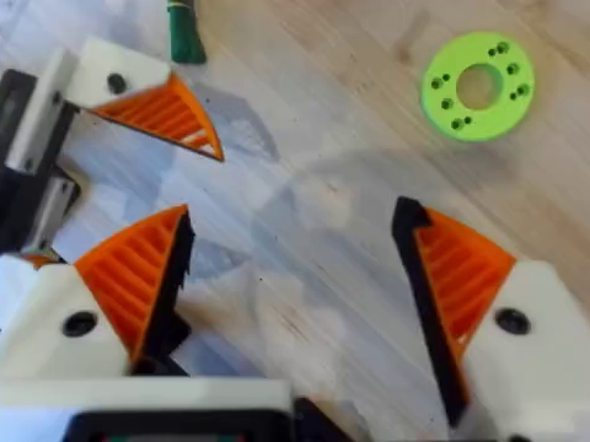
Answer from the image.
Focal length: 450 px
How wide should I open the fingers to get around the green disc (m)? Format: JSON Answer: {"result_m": 0.090}
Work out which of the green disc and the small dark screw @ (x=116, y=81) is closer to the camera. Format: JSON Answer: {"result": "small dark screw"}
